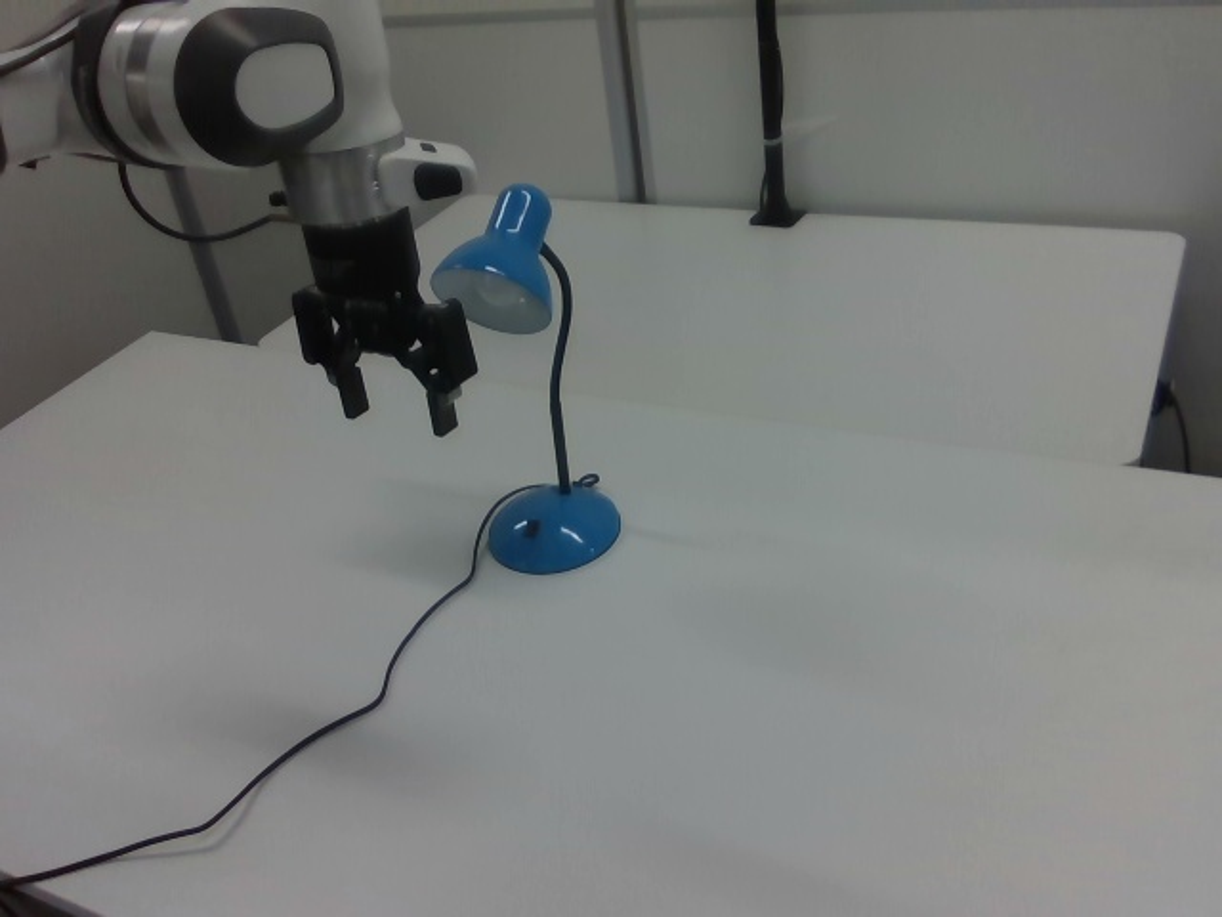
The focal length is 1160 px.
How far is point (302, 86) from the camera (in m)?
0.687
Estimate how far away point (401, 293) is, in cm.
81.3
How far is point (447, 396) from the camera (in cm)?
84.6
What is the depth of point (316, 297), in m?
0.867
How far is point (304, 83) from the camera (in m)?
0.688
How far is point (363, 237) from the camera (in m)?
0.784
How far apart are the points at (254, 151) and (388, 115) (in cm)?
11.5
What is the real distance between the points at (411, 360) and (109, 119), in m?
0.246
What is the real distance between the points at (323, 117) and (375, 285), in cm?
12.7
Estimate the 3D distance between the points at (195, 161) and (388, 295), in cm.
16.7
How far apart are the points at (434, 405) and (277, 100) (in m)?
0.249
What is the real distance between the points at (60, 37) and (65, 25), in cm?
1.6
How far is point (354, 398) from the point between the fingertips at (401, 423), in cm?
4.5
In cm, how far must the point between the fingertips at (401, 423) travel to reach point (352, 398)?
4.6
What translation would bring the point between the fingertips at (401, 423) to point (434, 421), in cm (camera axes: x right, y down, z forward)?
3.1, 0.0, -3.7
